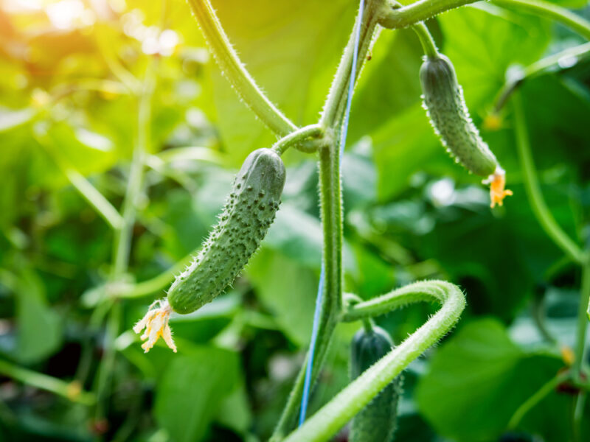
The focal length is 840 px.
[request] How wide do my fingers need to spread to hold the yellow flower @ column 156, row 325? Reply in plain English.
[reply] Around 1.6 cm across.
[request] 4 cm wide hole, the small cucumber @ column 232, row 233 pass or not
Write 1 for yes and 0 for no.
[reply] 1
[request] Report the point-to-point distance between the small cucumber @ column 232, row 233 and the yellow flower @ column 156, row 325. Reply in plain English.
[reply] About 5.6 cm apart.
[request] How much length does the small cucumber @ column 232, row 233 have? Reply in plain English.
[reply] It measures roughly 8.3 cm.
